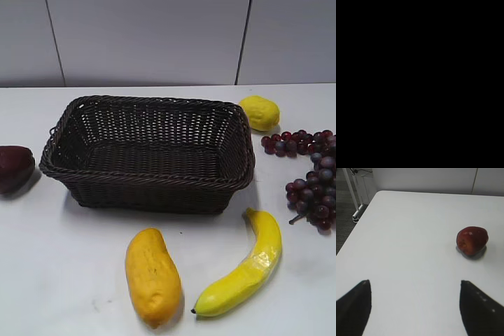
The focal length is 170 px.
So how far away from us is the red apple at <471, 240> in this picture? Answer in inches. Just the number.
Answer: 17.0
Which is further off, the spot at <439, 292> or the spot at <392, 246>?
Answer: spot at <392, 246>
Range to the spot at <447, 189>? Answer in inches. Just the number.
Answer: 27.2
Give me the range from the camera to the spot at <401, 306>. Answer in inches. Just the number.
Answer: 14.8
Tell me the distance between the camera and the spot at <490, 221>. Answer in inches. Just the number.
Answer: 22.4
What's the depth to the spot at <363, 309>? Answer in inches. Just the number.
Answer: 4.1
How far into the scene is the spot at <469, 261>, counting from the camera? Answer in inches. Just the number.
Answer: 18.1
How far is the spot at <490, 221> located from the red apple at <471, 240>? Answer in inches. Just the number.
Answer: 7.3
